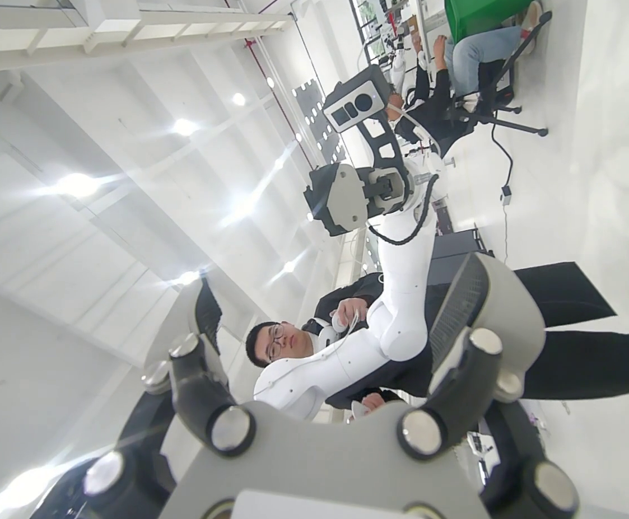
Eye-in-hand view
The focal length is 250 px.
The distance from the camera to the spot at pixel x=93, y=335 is 3282 mm.
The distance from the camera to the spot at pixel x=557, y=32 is 1331 mm.
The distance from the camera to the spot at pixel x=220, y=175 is 4425 mm.
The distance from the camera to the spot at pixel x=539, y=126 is 1748 mm.
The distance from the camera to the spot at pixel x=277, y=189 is 5348 mm.
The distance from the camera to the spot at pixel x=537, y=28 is 1386 mm.
